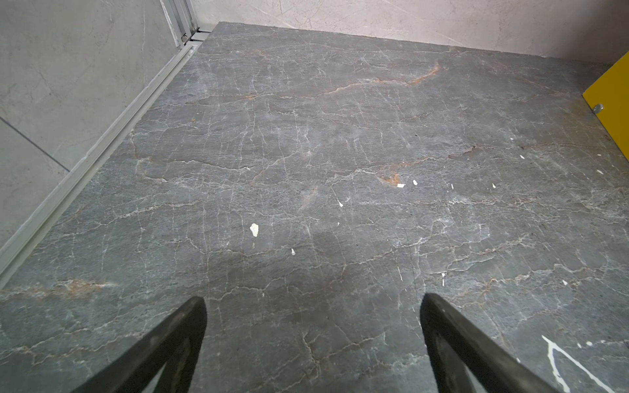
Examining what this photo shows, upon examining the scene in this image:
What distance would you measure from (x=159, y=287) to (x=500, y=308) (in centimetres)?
22.5

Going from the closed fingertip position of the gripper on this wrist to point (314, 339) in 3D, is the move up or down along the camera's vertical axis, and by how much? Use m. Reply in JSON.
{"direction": "down", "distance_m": 0.035}

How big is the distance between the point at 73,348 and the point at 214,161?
140 millimetres

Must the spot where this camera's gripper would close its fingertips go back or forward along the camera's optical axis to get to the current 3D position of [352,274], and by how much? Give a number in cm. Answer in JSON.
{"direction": "forward", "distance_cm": 5.9}

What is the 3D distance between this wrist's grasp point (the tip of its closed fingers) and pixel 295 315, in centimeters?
5.2

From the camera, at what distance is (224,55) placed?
30.3cm

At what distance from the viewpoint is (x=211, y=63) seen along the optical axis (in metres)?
0.292

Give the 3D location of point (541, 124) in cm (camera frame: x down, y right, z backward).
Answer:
(-6.5, 25.9, -25.0)

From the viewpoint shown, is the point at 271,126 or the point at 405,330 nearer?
the point at 405,330

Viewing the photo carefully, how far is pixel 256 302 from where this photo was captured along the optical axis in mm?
141

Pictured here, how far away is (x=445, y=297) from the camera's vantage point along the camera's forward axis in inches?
5.80

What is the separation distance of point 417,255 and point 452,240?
0.108ft

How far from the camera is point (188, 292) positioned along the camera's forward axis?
143 millimetres

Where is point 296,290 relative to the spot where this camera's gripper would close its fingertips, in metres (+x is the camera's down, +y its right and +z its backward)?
(0.014, -0.011, -0.052)

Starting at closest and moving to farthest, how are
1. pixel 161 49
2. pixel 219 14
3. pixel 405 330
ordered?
pixel 405 330 < pixel 161 49 < pixel 219 14

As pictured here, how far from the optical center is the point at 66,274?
14.7cm

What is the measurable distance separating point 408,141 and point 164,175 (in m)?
0.233

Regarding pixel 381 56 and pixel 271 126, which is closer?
pixel 271 126

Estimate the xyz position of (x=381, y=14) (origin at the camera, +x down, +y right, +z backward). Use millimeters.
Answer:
(-255, 106, -350)

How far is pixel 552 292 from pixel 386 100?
0.214m

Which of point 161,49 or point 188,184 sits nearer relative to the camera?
point 188,184

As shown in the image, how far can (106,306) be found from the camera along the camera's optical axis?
137 mm

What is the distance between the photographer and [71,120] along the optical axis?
0.787 ft

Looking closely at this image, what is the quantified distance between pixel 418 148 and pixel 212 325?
0.725 feet

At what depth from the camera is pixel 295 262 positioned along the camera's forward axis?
15.6 centimetres

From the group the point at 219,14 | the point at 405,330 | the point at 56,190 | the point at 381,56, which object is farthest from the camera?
the point at 219,14

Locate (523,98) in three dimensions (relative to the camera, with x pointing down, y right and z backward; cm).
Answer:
(-10.3, 26.4, -27.6)
